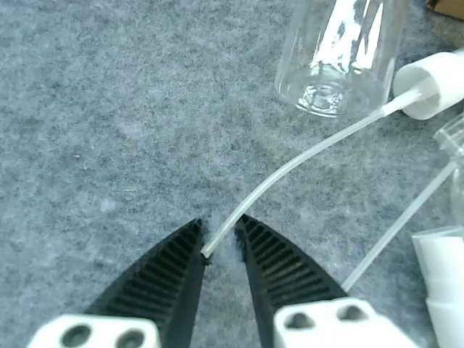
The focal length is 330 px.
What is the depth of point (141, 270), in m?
0.095
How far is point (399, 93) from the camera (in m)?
0.140
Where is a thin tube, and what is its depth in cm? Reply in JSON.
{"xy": [448, 170], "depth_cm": 13.7}
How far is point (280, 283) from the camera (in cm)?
8.9
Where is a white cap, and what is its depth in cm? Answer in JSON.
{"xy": [442, 68], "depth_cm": 12.3}
